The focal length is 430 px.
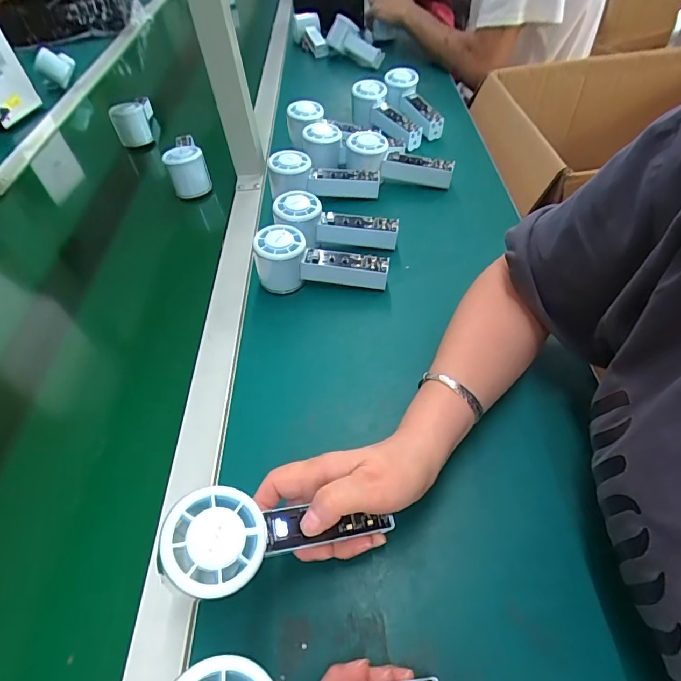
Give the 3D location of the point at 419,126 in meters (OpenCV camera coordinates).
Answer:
(0.129, -0.348, 0.712)

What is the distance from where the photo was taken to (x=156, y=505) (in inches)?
41.73

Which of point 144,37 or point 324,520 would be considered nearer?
point 324,520

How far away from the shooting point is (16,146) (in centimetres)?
82.3

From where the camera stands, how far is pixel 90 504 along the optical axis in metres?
1.006

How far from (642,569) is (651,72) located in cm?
97.3

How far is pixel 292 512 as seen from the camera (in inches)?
10.85

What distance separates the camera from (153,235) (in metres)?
0.740

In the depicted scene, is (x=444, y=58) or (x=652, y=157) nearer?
(x=652, y=157)

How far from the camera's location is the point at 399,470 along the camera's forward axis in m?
0.287

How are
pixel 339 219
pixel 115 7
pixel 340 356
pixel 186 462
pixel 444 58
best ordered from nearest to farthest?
pixel 186 462 < pixel 340 356 < pixel 339 219 < pixel 444 58 < pixel 115 7

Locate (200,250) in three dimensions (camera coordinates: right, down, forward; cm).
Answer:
(-24.5, -15.8, 75.8)

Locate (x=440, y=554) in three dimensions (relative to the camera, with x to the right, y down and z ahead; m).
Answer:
(0.076, 0.163, 0.324)

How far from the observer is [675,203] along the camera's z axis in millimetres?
243

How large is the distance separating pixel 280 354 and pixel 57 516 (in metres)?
0.889

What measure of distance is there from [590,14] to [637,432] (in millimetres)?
1027

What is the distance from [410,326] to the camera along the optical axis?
0.487 metres

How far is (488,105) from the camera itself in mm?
856

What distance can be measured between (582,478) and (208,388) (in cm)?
35.2

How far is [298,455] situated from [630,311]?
0.278 meters

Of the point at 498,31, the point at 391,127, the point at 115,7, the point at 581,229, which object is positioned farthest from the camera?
the point at 115,7

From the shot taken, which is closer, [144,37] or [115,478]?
[115,478]

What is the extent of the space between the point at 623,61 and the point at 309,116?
62.1 cm
